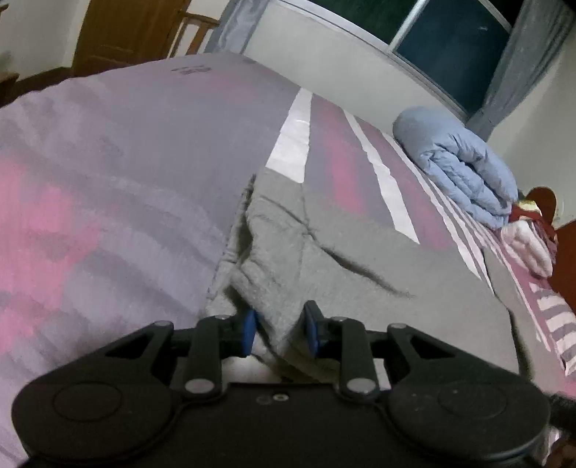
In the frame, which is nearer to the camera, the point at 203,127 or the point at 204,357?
the point at 204,357

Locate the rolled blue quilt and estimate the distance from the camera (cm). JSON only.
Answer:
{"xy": [461, 166], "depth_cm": 83.0}

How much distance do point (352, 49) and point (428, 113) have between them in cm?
72.7

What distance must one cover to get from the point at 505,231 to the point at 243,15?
5.456 ft

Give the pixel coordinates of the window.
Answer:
[446, 41]

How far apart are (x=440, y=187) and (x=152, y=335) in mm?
991

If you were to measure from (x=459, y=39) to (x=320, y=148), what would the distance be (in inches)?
69.36

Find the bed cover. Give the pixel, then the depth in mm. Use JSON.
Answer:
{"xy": [104, 177], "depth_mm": 171}

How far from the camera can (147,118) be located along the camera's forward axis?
0.865 feet

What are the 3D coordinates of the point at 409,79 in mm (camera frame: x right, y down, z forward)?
(762, -978, 1403)

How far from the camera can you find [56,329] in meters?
0.091

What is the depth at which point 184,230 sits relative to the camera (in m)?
0.178

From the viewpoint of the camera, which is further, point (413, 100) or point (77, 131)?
point (413, 100)

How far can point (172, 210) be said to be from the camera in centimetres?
18.6

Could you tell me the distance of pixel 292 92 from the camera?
31.00 inches

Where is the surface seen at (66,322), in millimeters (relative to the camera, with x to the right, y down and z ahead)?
(-108, 42, 96)

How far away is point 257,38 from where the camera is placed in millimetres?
1288

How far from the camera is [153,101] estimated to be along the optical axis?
0.301m

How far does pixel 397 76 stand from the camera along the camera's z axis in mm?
1402

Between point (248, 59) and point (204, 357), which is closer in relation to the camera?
point (204, 357)
